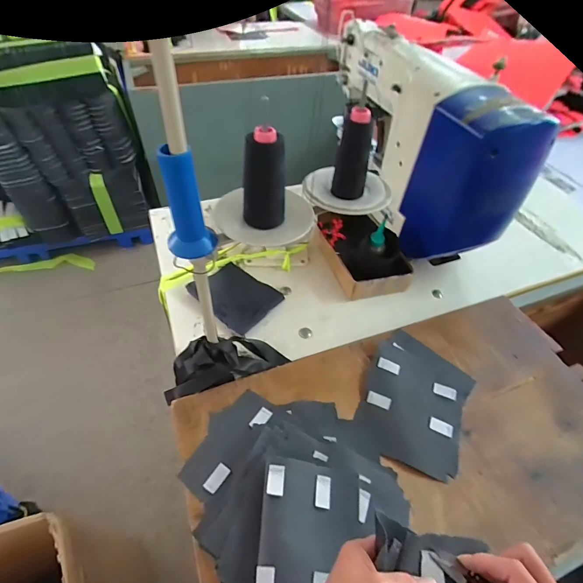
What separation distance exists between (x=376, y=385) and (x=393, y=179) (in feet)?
1.512

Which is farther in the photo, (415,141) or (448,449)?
(415,141)

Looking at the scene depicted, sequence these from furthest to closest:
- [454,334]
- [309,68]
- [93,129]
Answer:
[309,68], [93,129], [454,334]

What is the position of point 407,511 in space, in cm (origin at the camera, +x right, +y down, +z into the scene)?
(16.3, 31.0, 48.7)

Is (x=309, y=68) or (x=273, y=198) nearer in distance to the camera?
(x=273, y=198)

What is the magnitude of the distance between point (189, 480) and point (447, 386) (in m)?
0.448

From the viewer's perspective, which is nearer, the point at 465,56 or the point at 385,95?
the point at 385,95

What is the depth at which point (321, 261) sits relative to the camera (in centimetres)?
81.1

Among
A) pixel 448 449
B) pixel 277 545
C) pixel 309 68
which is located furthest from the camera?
pixel 309 68

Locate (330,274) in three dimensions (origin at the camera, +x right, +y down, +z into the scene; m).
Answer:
(0.089, -0.038, 0.784)

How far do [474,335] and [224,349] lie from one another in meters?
0.472

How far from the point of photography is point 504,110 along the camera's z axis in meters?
0.588

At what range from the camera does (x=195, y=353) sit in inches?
23.31

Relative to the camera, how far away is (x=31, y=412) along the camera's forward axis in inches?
57.31

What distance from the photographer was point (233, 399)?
583mm

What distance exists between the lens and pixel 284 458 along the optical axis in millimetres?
465

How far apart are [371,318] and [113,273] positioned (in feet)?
5.436

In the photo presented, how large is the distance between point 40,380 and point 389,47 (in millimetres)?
1813

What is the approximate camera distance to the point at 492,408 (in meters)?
0.579

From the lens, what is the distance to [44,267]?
1.977 metres

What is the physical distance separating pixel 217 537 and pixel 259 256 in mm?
552

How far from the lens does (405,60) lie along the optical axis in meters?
0.748

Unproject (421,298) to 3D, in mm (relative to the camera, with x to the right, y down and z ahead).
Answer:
(292, 15, 777)
